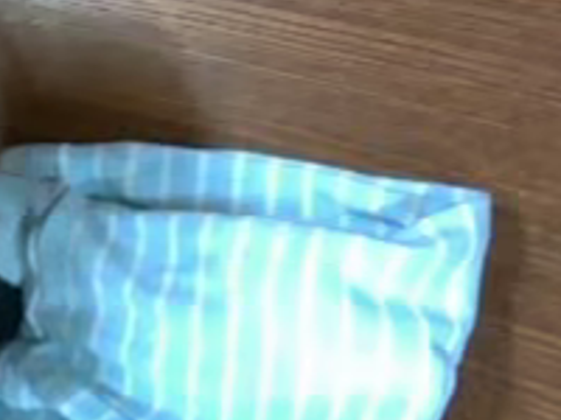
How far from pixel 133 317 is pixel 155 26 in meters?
0.087

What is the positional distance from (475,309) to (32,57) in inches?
5.93

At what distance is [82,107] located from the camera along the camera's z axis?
0.918 feet

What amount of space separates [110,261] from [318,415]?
2.83 inches

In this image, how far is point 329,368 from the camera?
24.8 centimetres

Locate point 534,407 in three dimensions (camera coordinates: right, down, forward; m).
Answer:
(0.064, 0.052, 0.257)

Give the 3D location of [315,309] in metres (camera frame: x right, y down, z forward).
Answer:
(0.008, 0.027, 0.249)

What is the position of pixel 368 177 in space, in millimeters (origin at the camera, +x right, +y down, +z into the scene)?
(22, -8, 256)

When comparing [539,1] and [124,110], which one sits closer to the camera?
[539,1]

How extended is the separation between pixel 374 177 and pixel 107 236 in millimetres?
75

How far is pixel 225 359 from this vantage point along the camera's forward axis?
0.836ft

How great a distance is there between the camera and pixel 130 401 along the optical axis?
262 mm

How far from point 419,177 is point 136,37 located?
3.60 inches

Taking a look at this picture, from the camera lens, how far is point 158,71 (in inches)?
10.80

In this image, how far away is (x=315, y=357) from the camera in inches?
9.82

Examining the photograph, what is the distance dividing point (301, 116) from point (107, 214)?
61 millimetres

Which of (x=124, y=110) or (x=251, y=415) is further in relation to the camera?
(x=124, y=110)

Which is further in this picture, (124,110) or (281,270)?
(124,110)

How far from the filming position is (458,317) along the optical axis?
24.2 centimetres

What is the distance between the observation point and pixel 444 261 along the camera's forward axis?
9.59 inches

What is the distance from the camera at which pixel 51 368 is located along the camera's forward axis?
0.267 metres
